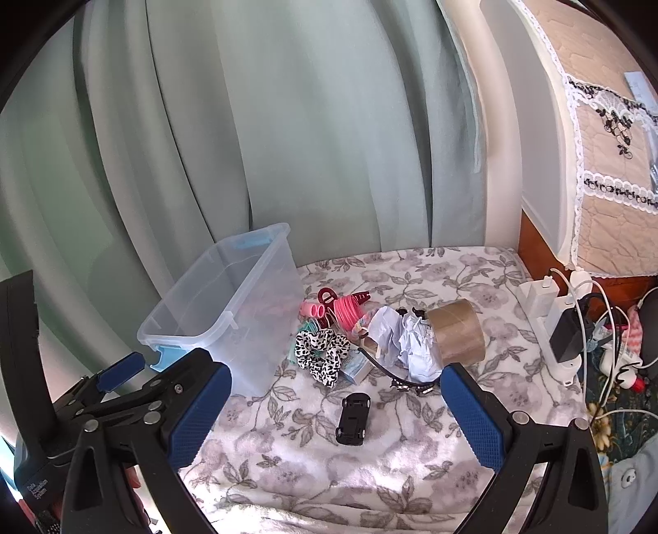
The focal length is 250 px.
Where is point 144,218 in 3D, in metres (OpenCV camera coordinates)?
(-0.351, -0.132, 0.356)

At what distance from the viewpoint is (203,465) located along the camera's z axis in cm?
27.3

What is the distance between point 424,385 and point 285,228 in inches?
13.92

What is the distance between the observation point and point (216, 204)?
1.602 feet

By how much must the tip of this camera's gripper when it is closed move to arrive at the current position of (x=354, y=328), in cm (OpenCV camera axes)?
(3.0, 2.1, 23.4)

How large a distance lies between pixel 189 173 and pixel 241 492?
57.5 centimetres

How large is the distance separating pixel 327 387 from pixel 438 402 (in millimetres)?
159

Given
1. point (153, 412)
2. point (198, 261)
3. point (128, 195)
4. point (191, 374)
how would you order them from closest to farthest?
point (153, 412), point (191, 374), point (128, 195), point (198, 261)

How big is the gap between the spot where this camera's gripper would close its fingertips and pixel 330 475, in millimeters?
215

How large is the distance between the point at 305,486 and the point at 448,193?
1.752 feet

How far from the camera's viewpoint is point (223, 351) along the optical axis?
11.24 inches

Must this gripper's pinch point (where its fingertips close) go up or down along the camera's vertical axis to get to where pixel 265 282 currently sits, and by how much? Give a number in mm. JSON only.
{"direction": "up", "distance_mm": 47}

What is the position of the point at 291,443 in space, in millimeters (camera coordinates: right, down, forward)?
(-55, 205, 286)

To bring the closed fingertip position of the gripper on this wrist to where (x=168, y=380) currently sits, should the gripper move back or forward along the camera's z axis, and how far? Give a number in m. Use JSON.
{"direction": "back", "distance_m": 0.027}

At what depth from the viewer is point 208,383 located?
0.084 meters

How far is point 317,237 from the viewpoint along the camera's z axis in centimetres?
56.6

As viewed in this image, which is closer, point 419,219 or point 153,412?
point 153,412

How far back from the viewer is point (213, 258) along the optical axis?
0.512 meters

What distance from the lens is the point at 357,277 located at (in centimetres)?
54.3

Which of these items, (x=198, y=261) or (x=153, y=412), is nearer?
(x=153, y=412)

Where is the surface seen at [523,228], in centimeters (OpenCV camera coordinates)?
(39.1, -12.5, 39.9)

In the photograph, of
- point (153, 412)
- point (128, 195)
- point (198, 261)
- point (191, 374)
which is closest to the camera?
point (153, 412)

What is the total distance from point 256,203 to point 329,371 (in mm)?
385

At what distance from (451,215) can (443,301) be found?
18.8cm

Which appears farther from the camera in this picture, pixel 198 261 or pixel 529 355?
pixel 198 261

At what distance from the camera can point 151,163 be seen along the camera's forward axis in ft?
1.140

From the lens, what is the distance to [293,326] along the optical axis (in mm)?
481
